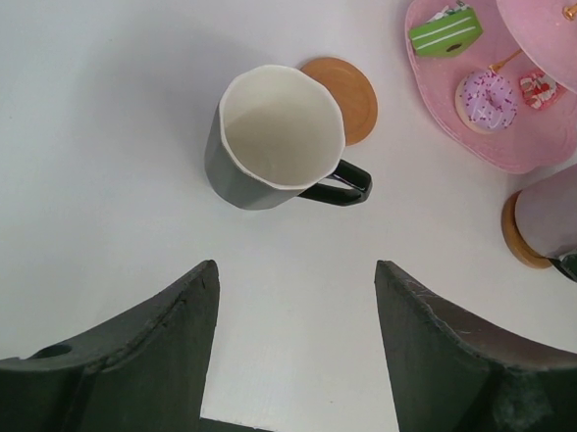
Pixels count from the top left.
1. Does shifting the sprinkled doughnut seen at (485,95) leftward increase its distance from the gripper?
No.
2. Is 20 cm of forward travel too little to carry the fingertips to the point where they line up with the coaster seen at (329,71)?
Yes.
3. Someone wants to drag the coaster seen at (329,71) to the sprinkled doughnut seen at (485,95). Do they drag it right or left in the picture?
Right.
